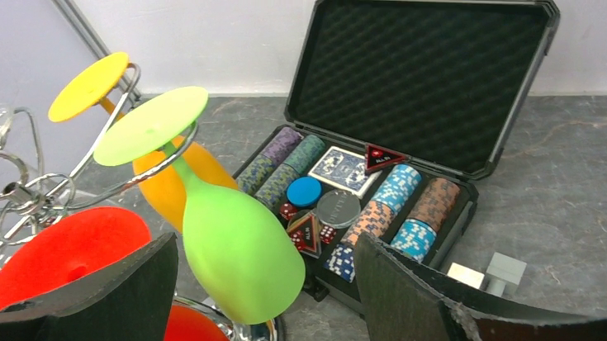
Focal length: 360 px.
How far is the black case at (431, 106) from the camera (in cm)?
54.1
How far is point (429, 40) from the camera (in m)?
0.481
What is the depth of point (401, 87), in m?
0.510
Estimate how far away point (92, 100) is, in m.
0.249
